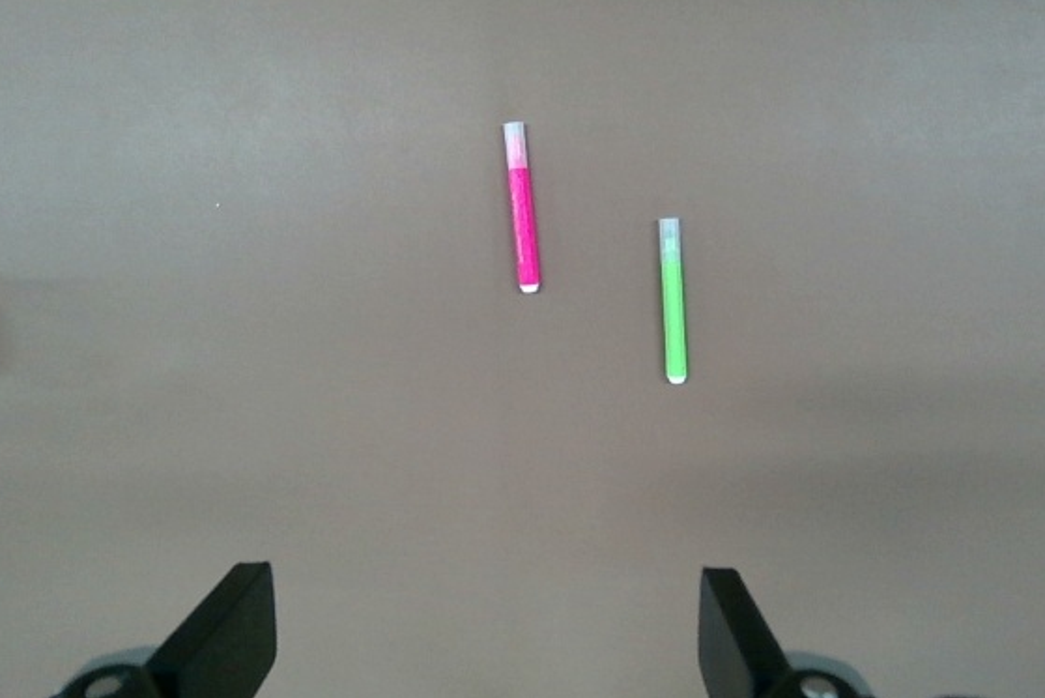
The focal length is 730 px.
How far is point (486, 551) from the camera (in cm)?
62.1
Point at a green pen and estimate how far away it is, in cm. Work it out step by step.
Location: (670, 225)
Endpoints: (668, 217), (677, 382)
Apparent size = √((677 - 668)² + (382 - 217)²) = 165 px
Physical size ≈ 13.3 cm
Distance from the camera = focal length × physical size / apparent size = 730 × 13.3 / 165 = 58.8 cm
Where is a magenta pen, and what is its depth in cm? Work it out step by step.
Location: (515, 131)
Endpoints: (514, 122), (530, 293)
Apparent size = √((530 - 514)² + (293 - 122)²) = 172 px
Physical size ≈ 13.5 cm
Distance from the camera = focal length × physical size / apparent size = 730 × 13.5 / 172 = 57.3 cm
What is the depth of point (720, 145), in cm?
56.6
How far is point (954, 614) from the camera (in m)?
0.61
